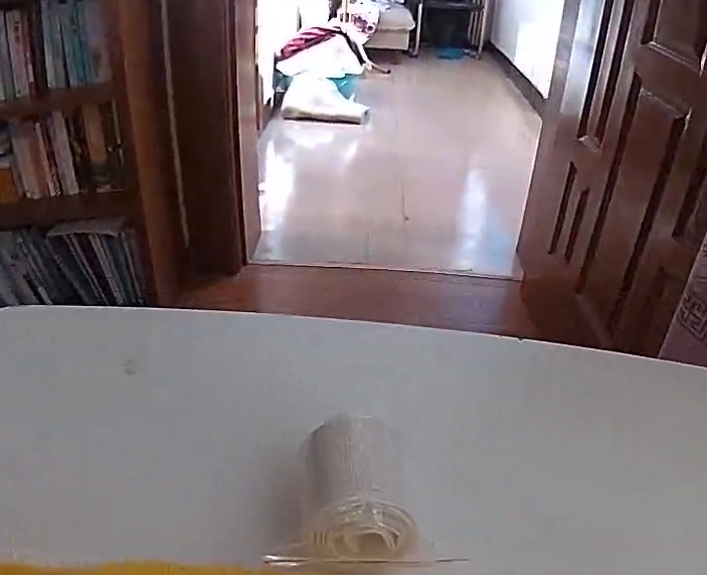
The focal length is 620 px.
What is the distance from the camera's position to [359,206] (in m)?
2.064

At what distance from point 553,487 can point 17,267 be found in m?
1.457

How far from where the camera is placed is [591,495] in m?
0.207

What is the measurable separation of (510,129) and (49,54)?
224.3 centimetres

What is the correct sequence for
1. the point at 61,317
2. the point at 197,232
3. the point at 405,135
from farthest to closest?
the point at 405,135
the point at 197,232
the point at 61,317

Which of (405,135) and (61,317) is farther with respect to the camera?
(405,135)

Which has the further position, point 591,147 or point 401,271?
point 401,271

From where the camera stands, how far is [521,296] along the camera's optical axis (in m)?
1.565

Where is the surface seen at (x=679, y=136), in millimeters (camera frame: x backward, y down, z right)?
(-847, -265, 485)

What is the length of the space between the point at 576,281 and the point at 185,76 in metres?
0.941

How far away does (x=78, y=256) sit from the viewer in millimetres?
1348

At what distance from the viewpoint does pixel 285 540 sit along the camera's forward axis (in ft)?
0.600

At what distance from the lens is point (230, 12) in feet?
4.050

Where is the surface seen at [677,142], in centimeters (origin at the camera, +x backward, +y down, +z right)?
(-85.4, -25.6, 48.4)

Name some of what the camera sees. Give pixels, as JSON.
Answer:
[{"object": "small clear plastic roll", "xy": [354, 495]}]

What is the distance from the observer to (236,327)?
290 millimetres

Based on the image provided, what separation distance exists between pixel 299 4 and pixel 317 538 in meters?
3.616

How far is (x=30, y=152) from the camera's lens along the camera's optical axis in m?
1.216
